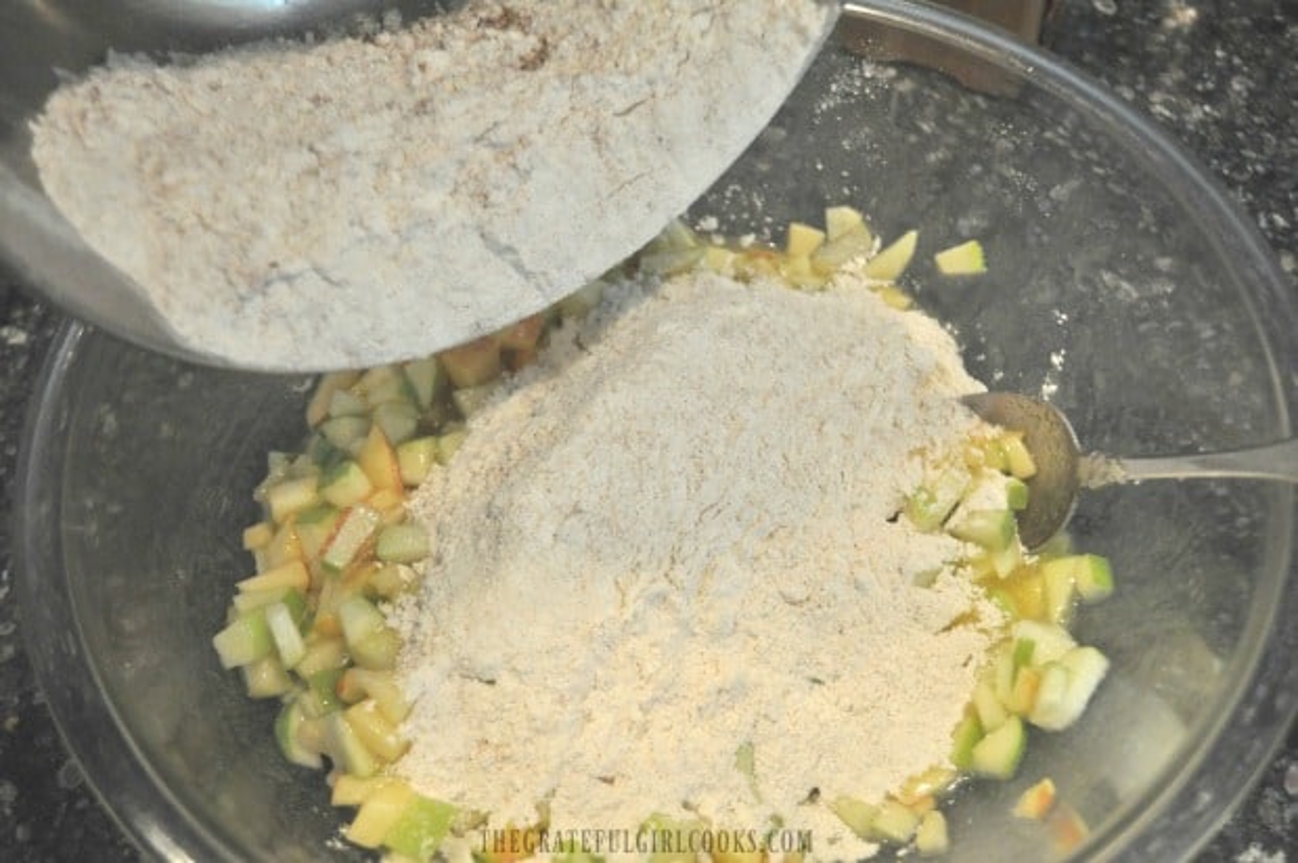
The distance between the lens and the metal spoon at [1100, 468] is 0.504 meters.
